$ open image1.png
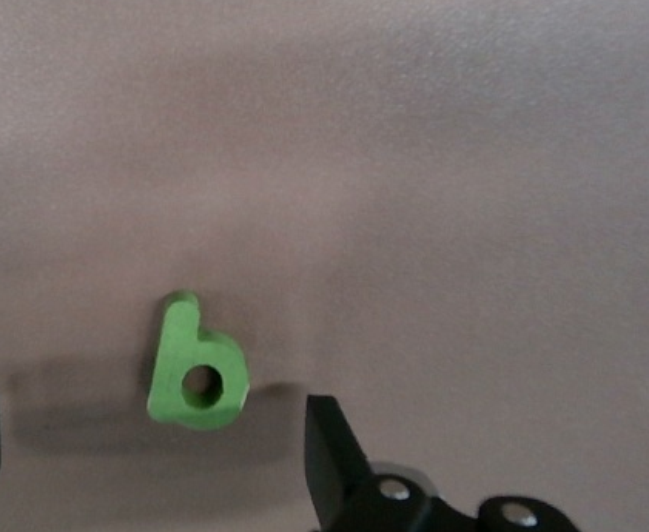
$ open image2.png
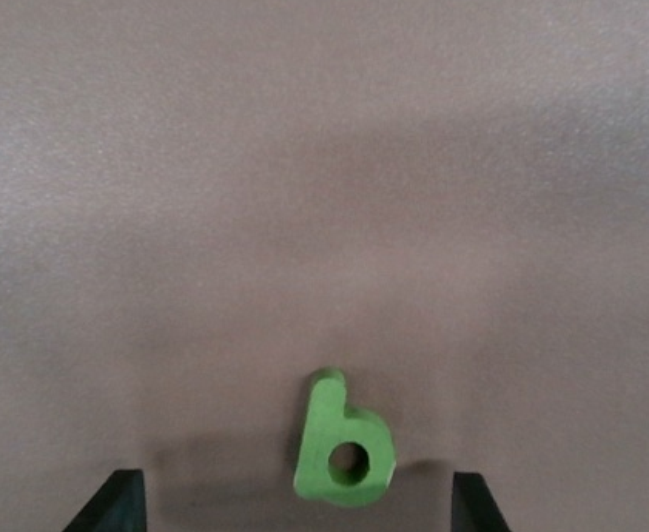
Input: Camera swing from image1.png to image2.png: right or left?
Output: left
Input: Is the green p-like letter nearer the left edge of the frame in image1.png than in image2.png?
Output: yes
